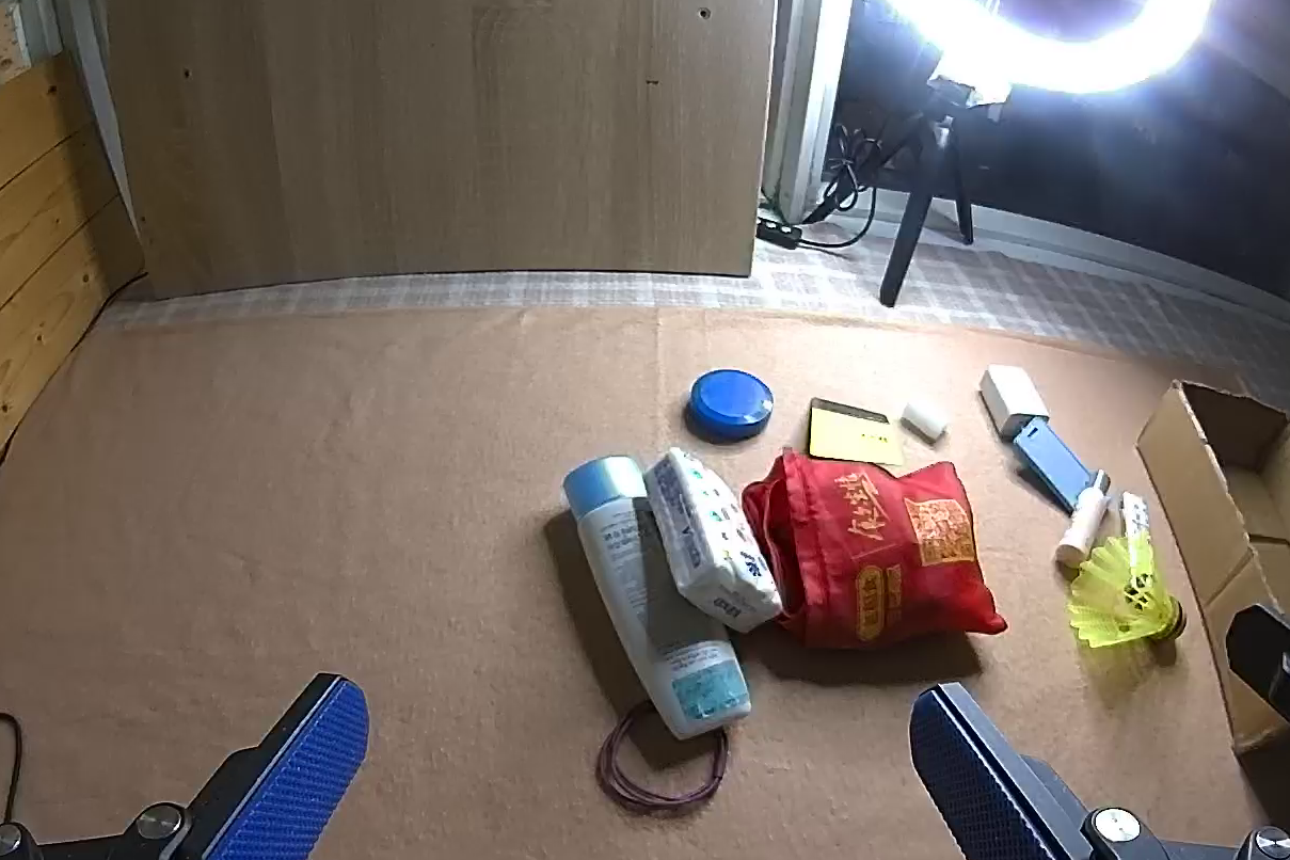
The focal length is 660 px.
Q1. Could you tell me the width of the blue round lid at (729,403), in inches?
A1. 2.2

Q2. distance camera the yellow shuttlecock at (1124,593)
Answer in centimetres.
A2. 31.9

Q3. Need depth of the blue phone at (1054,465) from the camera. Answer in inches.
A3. 15.3

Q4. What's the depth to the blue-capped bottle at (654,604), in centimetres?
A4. 30.0

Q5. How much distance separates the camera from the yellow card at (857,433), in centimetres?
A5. 41.5

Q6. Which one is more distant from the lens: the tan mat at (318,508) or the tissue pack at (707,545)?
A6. tan mat

